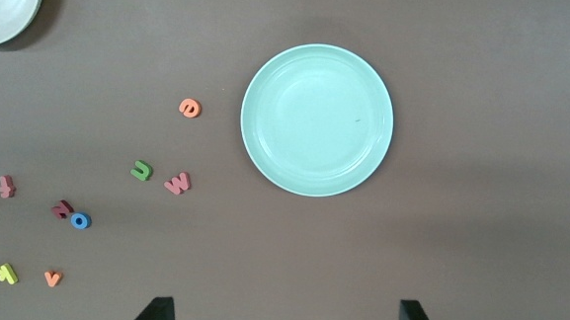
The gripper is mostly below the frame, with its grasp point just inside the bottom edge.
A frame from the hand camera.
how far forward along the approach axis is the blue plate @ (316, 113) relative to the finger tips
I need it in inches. around 14.3 inches
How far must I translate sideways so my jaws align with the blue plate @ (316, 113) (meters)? right 0.016 meters
